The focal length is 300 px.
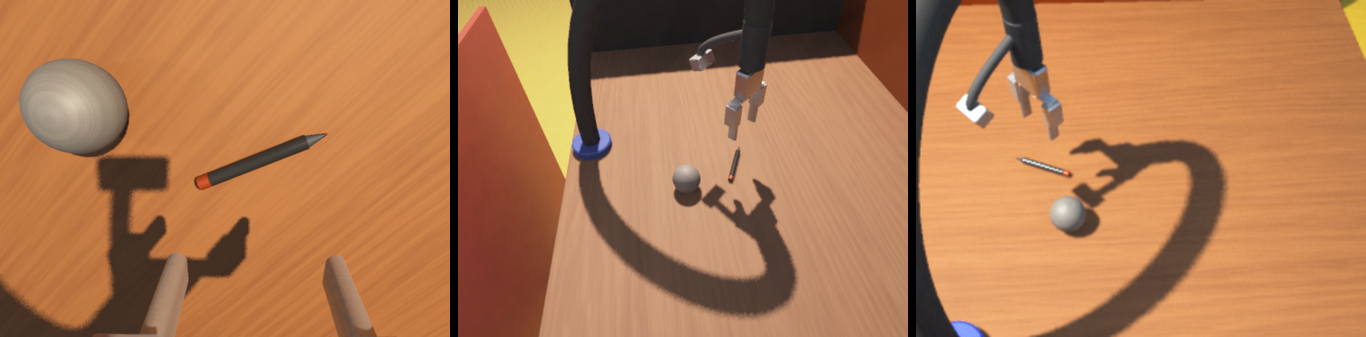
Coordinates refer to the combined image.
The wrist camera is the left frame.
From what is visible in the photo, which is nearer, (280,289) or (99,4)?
(99,4)

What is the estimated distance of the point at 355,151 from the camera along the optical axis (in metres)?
0.218

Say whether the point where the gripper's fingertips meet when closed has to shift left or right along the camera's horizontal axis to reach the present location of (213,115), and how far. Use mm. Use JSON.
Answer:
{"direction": "left", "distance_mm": 21}

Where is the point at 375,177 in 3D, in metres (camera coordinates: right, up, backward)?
(0.118, -0.007, -0.225)

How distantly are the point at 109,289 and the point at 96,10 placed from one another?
22.8 cm

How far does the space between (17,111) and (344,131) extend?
0.235 meters

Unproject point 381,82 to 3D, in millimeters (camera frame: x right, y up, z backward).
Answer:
(108, 60, -199)

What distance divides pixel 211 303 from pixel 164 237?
0.081 metres

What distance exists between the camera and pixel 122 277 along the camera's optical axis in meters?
0.277

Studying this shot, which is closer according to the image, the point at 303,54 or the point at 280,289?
the point at 303,54

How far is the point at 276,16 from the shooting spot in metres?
0.189

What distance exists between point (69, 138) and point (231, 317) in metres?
0.217

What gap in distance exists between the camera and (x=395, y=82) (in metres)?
0.198

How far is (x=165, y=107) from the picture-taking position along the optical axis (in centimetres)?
21.7

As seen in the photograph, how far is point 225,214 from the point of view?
246 millimetres

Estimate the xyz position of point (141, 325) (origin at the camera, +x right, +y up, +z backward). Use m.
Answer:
(-0.081, -0.153, -0.298)

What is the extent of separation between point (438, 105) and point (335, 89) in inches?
3.01

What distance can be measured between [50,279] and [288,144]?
0.242 meters

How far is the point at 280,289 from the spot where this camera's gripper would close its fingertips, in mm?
164

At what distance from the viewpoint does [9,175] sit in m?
0.245

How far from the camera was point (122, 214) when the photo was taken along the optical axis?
0.252m

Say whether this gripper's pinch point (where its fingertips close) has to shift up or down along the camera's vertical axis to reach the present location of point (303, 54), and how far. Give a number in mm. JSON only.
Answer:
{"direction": "up", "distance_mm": 119}

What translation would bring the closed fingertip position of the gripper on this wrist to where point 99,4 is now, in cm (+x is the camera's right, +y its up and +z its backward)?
(-9.1, 14.6, -6.9)

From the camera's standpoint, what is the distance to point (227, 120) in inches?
8.54
